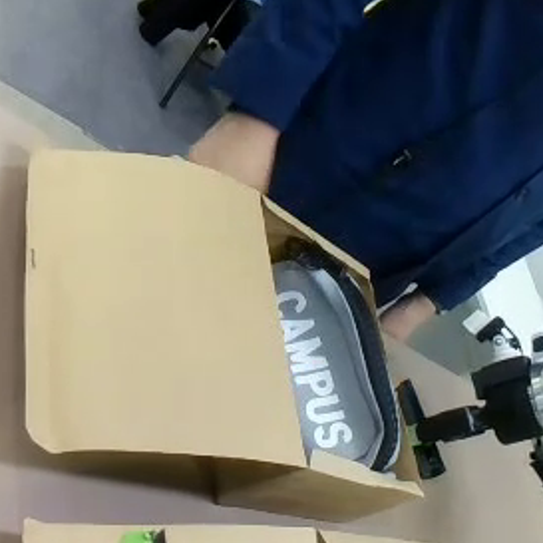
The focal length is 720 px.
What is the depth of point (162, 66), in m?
2.18
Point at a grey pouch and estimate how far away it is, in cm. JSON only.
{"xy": [345, 392], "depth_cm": 60.3}
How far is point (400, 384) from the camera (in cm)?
84.2
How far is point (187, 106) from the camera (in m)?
2.24
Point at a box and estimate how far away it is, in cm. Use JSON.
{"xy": [154, 339], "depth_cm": 43.5}
